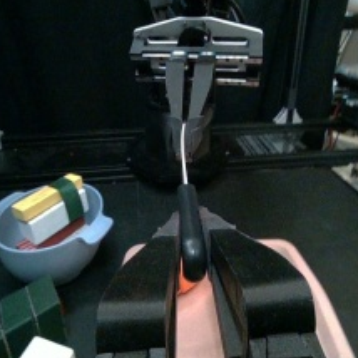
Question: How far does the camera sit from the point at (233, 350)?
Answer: 10.1 cm.

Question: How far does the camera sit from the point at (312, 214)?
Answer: 45.6 cm.

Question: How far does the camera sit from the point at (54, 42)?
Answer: 70.0 cm.

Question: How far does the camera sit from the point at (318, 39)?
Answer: 74.6 cm.

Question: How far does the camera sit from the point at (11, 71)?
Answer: 71.3 cm.

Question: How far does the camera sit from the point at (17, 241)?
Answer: 33.9 cm.

